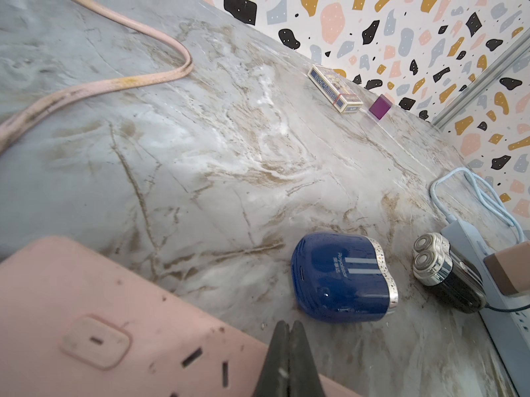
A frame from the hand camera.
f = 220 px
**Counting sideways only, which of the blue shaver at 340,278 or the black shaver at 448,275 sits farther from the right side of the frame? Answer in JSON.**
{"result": "the blue shaver"}

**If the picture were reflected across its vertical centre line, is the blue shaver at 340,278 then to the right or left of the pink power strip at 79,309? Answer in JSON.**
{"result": "left"}

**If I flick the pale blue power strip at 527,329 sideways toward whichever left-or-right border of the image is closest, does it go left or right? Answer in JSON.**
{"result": "right"}

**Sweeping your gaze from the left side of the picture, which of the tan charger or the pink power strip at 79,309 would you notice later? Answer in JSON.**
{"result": "the tan charger"}

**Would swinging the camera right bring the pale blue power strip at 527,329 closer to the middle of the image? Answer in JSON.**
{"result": "yes"}

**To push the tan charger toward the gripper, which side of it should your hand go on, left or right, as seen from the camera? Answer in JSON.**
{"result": "right"}

